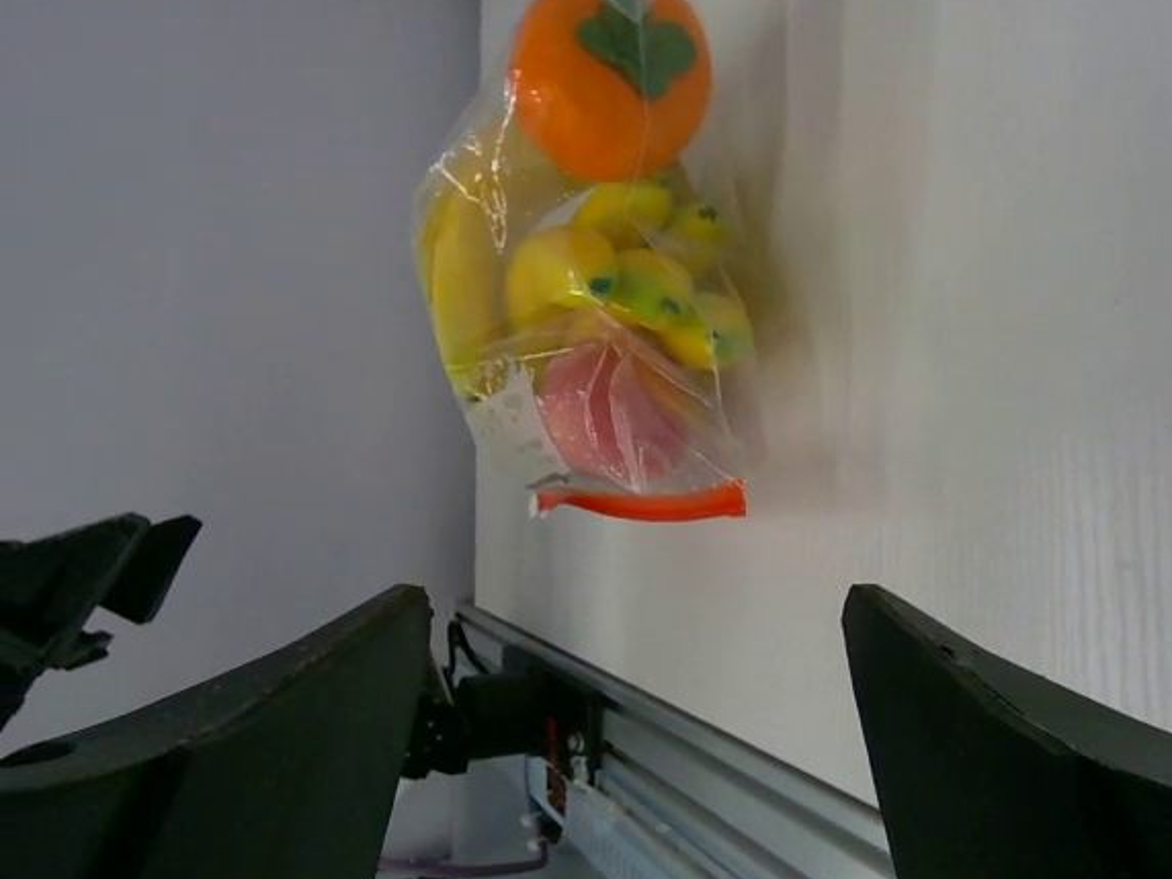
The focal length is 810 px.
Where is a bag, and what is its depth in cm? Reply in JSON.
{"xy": [576, 236], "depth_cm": 32.1}
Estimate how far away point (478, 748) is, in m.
0.577
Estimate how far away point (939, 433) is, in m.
0.284
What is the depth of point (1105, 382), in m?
0.229
